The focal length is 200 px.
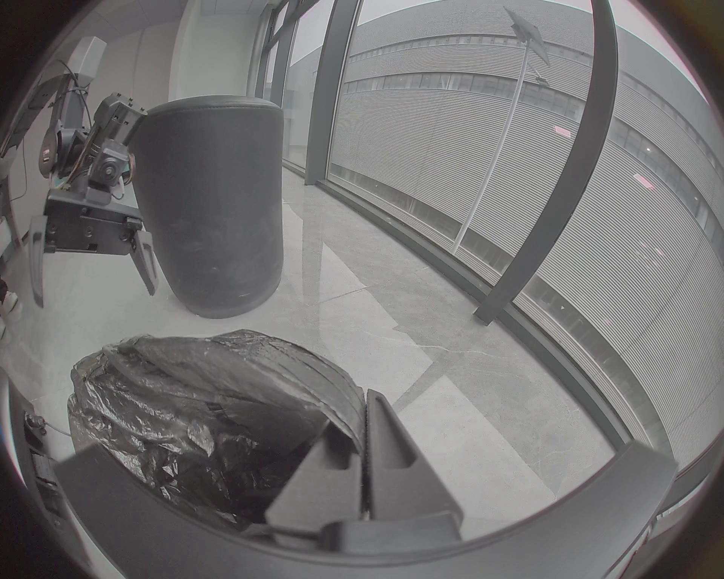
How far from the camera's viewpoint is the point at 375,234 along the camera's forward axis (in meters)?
0.918

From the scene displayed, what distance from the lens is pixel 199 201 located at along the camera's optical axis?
0.235 metres

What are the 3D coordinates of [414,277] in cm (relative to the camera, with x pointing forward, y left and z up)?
(70.3, -19.8, 4.0)

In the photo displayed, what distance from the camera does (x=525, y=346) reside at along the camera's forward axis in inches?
20.70

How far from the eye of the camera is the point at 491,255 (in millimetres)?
640

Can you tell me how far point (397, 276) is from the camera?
0.685 meters

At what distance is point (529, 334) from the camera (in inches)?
20.30

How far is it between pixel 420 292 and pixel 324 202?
2.828ft

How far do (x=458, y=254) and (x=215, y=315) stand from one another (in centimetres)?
86.1

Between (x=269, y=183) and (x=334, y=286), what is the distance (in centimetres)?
33.9

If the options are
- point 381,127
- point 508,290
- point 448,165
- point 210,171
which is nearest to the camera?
point 210,171

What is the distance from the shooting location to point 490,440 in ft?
0.991

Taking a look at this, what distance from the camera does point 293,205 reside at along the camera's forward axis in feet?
3.410

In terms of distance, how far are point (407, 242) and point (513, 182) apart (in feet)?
1.628

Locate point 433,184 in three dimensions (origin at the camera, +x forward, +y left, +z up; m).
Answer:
(0.747, -0.310, 0.446)

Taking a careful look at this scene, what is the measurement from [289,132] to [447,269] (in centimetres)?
219.9

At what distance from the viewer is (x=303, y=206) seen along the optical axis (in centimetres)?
105.2

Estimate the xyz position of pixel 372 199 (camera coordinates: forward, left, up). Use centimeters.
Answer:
(106.4, -6.5, 51.2)

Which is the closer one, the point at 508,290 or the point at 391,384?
the point at 391,384

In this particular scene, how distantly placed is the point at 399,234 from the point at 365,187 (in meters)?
0.434

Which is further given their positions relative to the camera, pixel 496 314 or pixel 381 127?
pixel 381 127

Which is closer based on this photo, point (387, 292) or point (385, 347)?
point (385, 347)

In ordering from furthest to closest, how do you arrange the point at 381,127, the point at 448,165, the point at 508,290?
the point at 381,127
the point at 448,165
the point at 508,290
